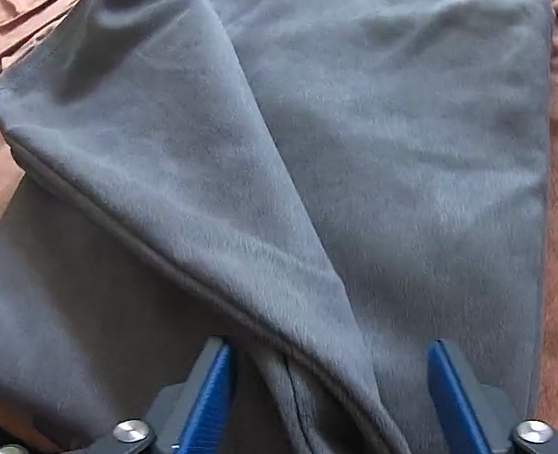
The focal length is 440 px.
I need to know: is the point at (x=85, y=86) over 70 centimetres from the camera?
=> no
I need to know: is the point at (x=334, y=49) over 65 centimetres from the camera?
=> no
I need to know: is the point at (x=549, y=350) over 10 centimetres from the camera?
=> yes
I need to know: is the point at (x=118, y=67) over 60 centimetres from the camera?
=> no
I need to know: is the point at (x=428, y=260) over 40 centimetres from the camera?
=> no
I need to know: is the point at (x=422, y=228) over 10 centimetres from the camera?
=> yes
